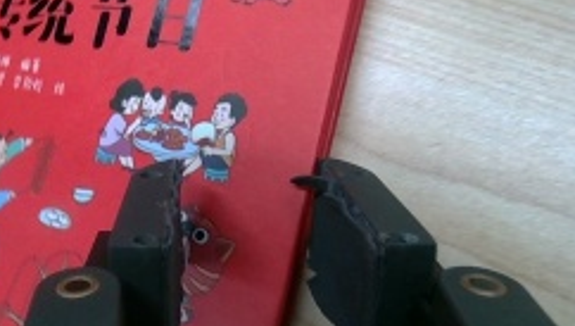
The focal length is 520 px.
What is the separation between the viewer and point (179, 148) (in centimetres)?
10.3

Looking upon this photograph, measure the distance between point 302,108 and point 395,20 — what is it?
0.035m

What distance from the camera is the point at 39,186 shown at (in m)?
0.117

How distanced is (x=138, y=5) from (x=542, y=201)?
0.304 feet

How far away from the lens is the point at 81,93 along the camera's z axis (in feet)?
0.403

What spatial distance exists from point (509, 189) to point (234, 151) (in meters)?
0.053

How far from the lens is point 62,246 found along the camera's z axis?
0.361ft

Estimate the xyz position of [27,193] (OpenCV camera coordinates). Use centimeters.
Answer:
(-6.3, 0.8, 11.8)

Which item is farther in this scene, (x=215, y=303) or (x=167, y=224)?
(x=215, y=303)

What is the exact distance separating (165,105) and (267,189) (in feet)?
0.096

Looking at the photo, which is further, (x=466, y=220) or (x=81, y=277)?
(x=466, y=220)

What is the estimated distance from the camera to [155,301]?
0.069 meters

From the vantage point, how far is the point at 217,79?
103 mm

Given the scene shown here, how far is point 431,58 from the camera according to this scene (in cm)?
11.4

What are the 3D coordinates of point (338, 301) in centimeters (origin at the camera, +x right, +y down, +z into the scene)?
(0.8, 2.2, 8.4)

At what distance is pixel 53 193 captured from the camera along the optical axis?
0.115 meters
